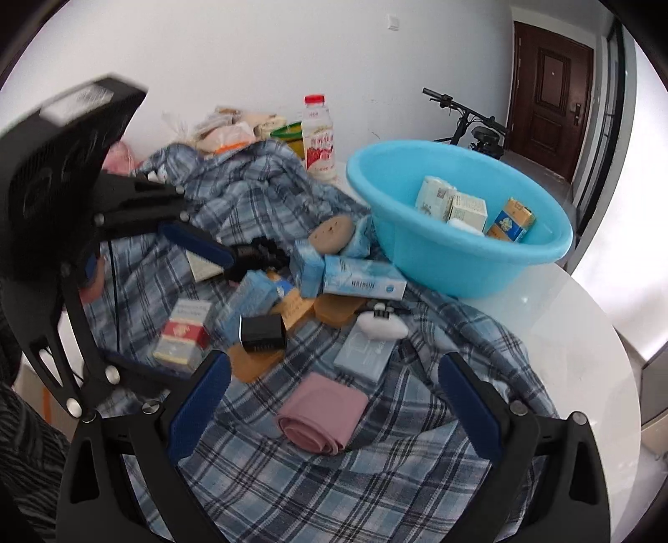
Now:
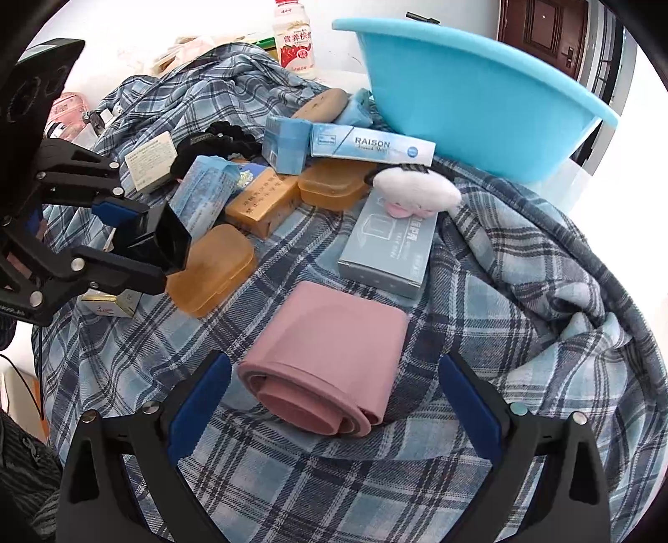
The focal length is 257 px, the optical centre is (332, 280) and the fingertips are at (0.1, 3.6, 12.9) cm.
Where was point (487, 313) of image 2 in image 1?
[416, 399]
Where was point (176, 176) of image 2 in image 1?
[229, 277]
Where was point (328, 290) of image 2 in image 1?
[325, 379]
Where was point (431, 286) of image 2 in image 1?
[386, 380]
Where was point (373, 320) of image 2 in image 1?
[348, 397]
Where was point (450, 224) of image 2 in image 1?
[407, 341]
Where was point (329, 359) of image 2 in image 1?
[321, 415]
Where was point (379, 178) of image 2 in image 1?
[359, 320]
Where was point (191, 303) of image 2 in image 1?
[241, 372]
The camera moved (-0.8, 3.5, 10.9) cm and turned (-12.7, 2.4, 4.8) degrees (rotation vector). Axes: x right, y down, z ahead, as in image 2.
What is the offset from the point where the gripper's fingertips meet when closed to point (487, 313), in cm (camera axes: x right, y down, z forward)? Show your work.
In image 1: (416, 399)
Lens distortion: large, but it has little effect on this depth
Corrected for the turn = (416, 399) rotated by (12.7, -2.4, -4.8) degrees = (405, 328)
Disparity in x = 405 - 487 = -82 px
Pixels from centre = 405 - 332 = 73 px
Depth = (focal length · move right - pixels from centre · move ahead) / disparity = (257 · (-0.8) - 73 · 10.9) / (-82) = (-205.6 - 795.7) / (-82) = -1001.3 / (-82) = 12.2 cm
Right of the camera ≈ 8.6 cm
Down from the camera ≈ 1.8 cm
Offset = (right, down, depth) - fingertips = (8.6, 1.8, 12.2) - (0.1, 3.6, 12.9) = (8.5, -1.8, -0.7) cm
Is that point where the fingertips would close? no
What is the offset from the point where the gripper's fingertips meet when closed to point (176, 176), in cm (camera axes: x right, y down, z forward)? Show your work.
In image 1: (229, 277)
Lens distortion: too large to triangulate
Depth ≈ 18.3 cm
Right of the camera ≈ -13.7 cm
Down from the camera ≈ -9.2 cm
Offset = (right, down, depth) - fingertips = (-13.7, -9.2, 18.3) - (0.1, 3.6, 12.9) = (-13.8, -12.8, 5.4) cm
Is that point where the fingertips would close? no
